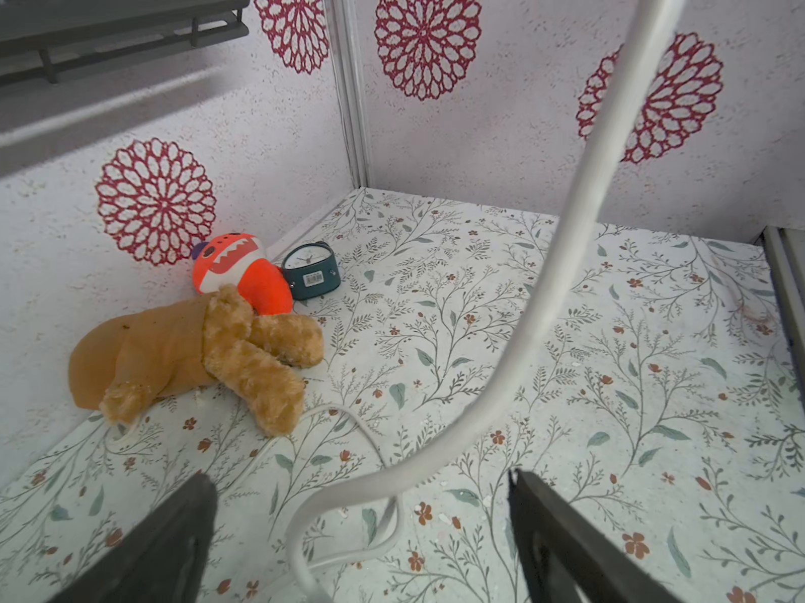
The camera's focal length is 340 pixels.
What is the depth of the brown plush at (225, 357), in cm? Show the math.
Actual size ≈ 28.2 cm
Edges: (76, 346), (314, 365)
Apparent size = √((314 - 76)² + (365 - 346)²) = 239 px
Distance = focal length · actual size / apparent size = 340 · 28.2 / 239 = 40.1 cm
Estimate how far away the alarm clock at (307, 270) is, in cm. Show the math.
Actual size ≈ 8.4 cm
Edges: (284, 277), (336, 262)
Apparent size = √((336 - 284)² + (277 - 262)²) = 54 px
Distance = focal length · actual size / apparent size = 340 · 8.4 / 54 = 52.9 cm
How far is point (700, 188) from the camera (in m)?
0.534
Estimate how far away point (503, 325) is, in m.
0.452
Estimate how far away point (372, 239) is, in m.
0.648
